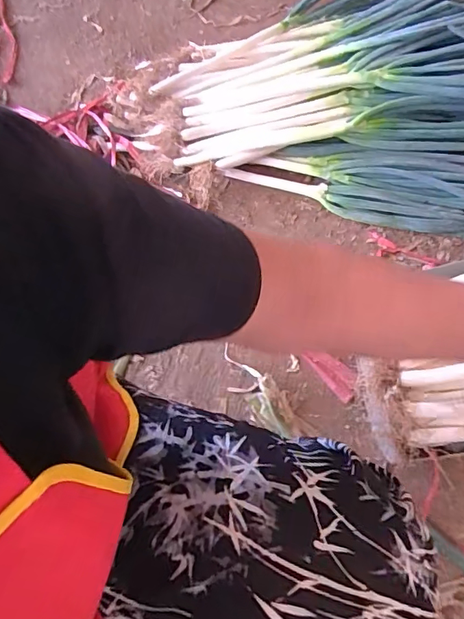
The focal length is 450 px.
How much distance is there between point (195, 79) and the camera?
1013 mm

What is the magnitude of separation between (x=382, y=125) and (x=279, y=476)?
76.3 centimetres

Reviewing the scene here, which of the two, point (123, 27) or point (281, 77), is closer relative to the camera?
point (281, 77)

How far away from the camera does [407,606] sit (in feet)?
0.986

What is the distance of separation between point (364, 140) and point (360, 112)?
0.064 meters

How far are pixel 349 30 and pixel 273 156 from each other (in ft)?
1.348

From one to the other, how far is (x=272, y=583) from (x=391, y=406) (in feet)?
1.080

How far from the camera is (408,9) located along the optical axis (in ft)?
3.176

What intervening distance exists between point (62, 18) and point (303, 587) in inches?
58.21

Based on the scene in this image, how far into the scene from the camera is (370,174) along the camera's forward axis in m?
0.893

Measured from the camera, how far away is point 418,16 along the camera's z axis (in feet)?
2.995

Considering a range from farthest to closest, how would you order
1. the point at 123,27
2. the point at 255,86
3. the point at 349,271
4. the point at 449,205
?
the point at 123,27 > the point at 255,86 > the point at 449,205 > the point at 349,271

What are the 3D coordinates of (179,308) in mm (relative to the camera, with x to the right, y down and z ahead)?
(-27, -3, 257)

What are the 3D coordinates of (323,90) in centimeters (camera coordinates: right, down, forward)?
(20.0, -47.6, 89.6)

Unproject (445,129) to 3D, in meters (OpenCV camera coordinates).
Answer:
(0.454, -0.381, 0.855)

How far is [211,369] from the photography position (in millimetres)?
814

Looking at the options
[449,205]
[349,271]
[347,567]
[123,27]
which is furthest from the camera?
[123,27]

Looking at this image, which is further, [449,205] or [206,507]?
[449,205]

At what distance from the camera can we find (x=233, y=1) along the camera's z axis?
1232 mm

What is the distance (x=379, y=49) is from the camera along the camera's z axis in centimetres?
87.3

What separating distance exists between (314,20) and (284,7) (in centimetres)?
17.1

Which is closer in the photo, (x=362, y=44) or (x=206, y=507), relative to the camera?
(x=206, y=507)

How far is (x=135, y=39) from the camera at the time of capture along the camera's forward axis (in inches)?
47.68
